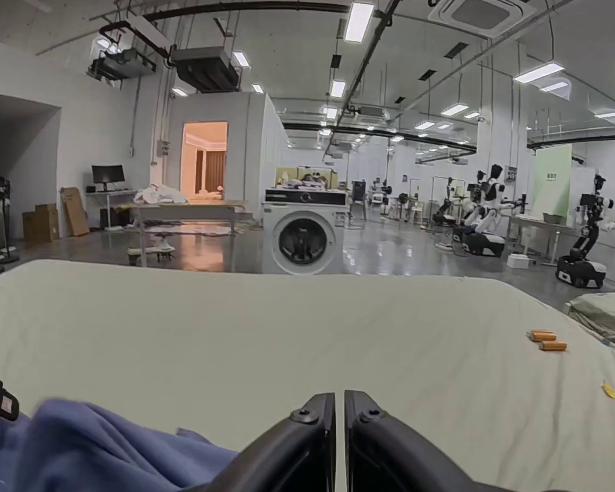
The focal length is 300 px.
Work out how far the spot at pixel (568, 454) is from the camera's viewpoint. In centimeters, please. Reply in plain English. The depth of the spot at pixel (568, 454) is 22.1 cm.
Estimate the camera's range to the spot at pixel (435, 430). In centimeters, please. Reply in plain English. The spot at pixel (435, 430) lies at roughly 31.8 cm from the camera.
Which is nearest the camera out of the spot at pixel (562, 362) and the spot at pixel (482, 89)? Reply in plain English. Of the spot at pixel (562, 362) and the spot at pixel (482, 89), nearest the camera position is the spot at pixel (562, 362).
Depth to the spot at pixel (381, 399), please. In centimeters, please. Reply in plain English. As far as I can tell, the spot at pixel (381, 399) is 38.8 cm from the camera.
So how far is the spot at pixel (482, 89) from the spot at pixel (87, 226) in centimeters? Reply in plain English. The distance from the spot at pixel (482, 89) to the spot at pixel (87, 226) is 909.2 cm.
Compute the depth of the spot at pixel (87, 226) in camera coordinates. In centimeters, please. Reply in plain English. The camera's distance to the spot at pixel (87, 226) comes out to 472.2 cm.
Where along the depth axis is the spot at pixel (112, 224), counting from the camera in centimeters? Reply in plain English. From the lens, the spot at pixel (112, 224) is about 517.2 cm away.
